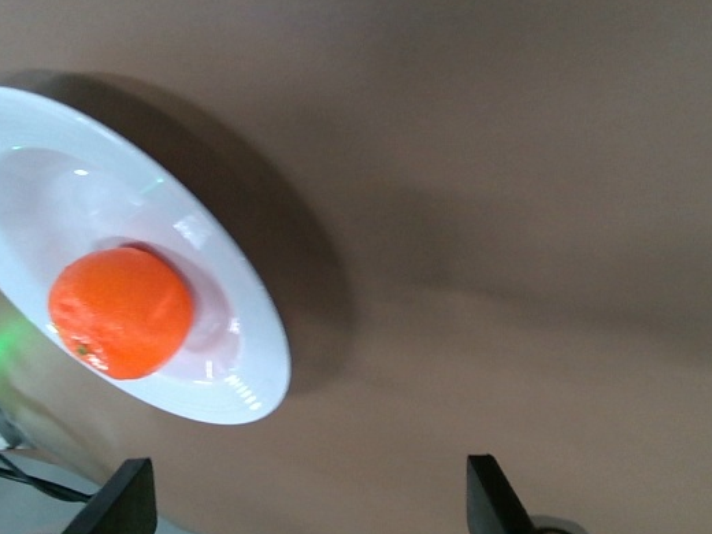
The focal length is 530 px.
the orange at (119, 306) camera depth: 25.8 centimeters
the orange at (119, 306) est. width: 6.8 centimeters
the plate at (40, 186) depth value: 27.7 centimeters
